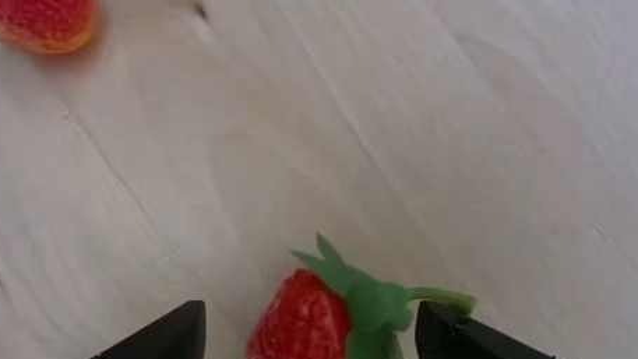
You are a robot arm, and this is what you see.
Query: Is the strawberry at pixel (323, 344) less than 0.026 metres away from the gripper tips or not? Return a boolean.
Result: True
